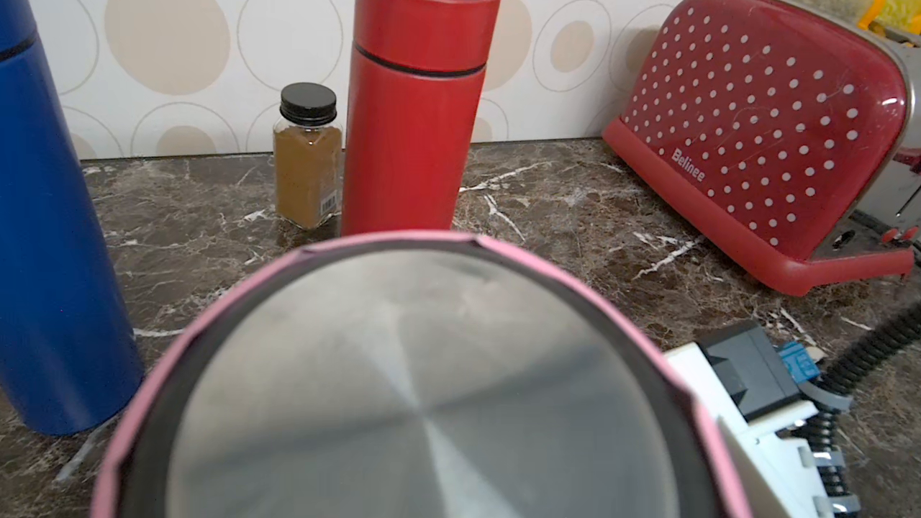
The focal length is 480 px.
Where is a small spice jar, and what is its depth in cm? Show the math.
Position in the image: (305, 134)
Edge pixels: (307, 83), (307, 228)
Size in pixels = 228 - 83 = 145 px
True size: about 11.2 cm
Distance from the camera = focal length * true size / size in pixels = 480 * 11.2 / 145 = 37.1 cm
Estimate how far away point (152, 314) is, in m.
0.332
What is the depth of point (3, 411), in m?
0.270
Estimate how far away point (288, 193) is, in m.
0.403
